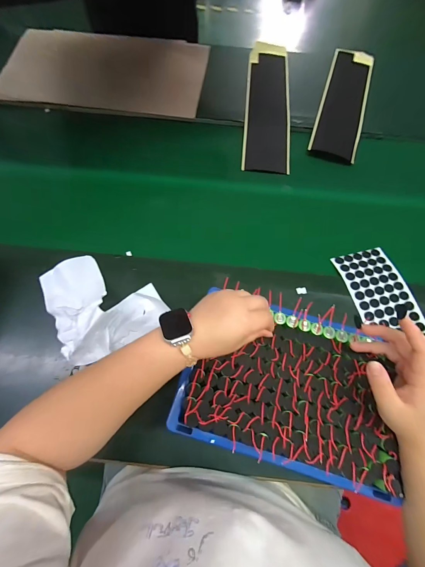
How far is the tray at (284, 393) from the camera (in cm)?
36.0
